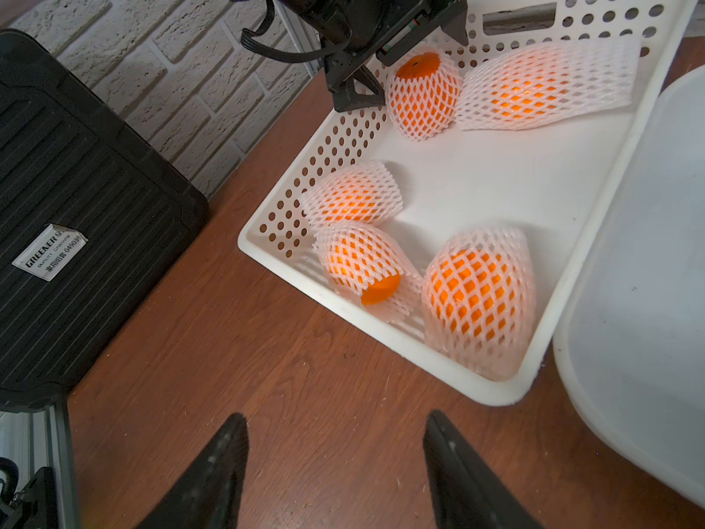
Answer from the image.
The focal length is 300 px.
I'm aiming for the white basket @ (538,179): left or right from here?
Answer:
Right.
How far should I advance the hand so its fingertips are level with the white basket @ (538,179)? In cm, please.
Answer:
20.2 cm.
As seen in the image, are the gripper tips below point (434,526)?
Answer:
No.
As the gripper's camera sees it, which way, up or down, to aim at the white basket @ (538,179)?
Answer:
Up.
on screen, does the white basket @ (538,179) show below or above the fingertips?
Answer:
Above.
